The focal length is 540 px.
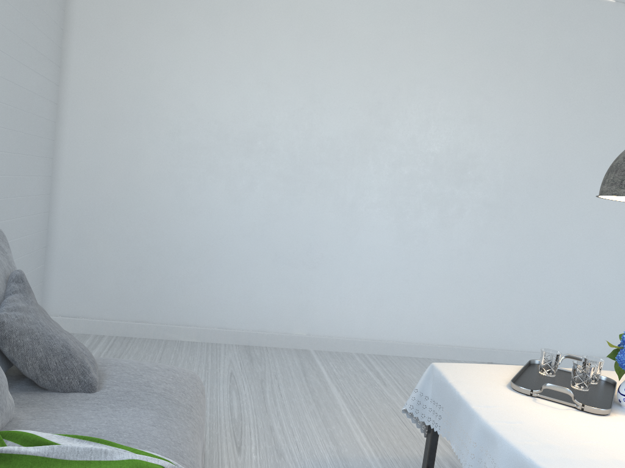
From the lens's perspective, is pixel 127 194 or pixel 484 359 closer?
pixel 127 194

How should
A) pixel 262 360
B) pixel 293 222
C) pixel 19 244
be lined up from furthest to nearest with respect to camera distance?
pixel 293 222 > pixel 262 360 > pixel 19 244

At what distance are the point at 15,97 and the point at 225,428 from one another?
8.23 ft

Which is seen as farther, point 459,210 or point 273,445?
point 459,210

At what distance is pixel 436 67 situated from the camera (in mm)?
4956

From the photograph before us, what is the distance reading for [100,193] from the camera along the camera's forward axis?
4565 mm

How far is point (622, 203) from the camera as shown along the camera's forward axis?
17.9ft

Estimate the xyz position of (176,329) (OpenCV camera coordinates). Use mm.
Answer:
(-1207, 764, 4788)

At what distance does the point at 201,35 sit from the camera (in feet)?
15.0

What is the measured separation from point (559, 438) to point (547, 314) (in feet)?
12.7

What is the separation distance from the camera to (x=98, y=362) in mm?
2522

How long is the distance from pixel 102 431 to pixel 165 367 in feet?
2.63

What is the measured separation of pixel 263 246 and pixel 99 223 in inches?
55.7

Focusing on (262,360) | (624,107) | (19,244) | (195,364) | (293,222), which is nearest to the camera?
(19,244)

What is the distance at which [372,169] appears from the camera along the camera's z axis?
4.96 metres

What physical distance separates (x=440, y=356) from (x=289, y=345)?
1.49 metres

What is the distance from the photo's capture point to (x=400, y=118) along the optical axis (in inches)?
195

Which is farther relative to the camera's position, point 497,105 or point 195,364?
point 497,105

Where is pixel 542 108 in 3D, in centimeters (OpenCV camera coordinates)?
(221, -130, 519)

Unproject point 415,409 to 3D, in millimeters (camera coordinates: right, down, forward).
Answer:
(478, 768, 2501)

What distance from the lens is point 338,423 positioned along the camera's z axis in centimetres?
349

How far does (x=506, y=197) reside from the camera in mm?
5229

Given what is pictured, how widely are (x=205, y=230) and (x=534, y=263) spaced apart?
3216 mm
